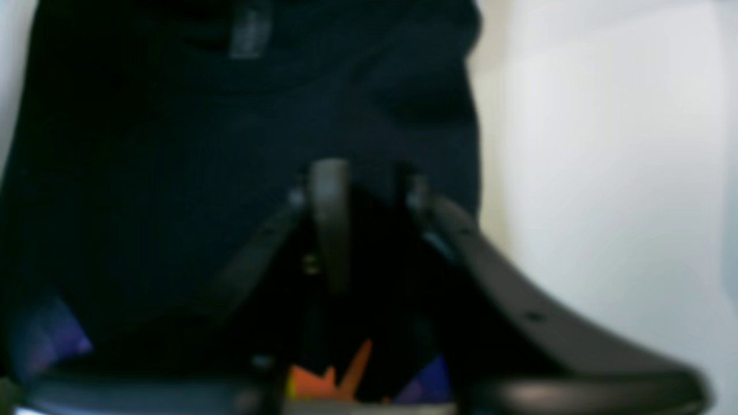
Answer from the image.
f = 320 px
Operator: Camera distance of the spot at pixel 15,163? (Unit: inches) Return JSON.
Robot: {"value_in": 5.5}
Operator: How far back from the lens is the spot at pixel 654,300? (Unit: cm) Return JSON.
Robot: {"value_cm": 16.9}
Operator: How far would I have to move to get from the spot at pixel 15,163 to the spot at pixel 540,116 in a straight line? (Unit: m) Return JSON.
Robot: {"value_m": 0.258}
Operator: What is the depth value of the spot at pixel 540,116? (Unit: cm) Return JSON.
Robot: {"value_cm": 17.3}
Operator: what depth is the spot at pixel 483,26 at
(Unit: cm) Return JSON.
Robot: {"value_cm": 17.3}
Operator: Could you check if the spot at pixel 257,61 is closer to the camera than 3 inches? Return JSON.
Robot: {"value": false}
